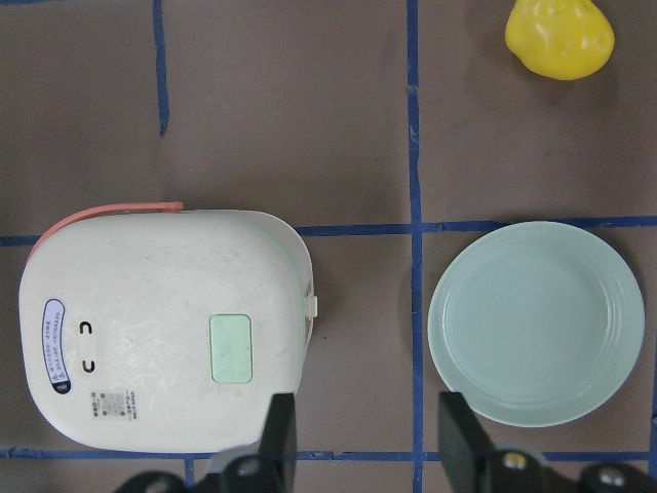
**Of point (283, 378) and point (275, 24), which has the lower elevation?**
Point (275, 24).

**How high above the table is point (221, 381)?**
About 18.5 centimeters.

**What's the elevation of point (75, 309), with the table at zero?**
About 18.5 centimeters.

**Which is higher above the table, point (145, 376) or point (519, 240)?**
Point (145, 376).

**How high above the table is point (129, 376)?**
About 18.6 centimeters.

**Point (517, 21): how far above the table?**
About 3.3 centimeters.

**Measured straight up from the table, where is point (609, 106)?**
About 0.0 centimeters.

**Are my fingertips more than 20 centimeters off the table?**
Yes.

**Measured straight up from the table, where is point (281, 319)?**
About 17.7 centimeters.

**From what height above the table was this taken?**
About 46.4 centimeters.

